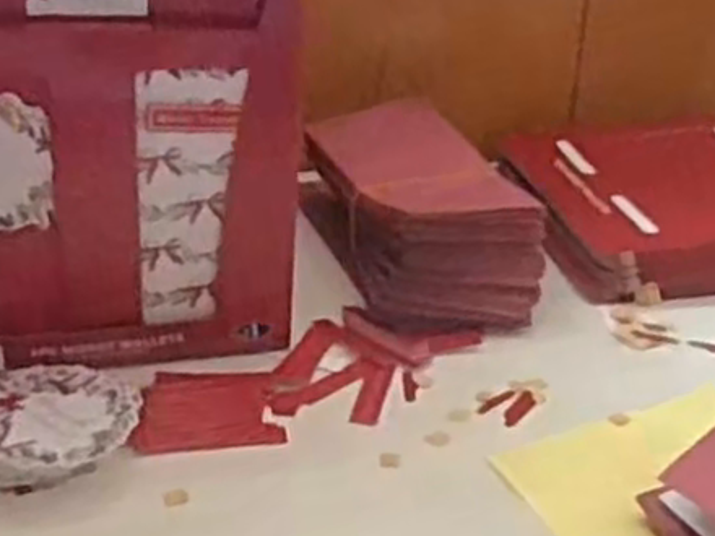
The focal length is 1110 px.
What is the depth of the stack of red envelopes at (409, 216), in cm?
71.7
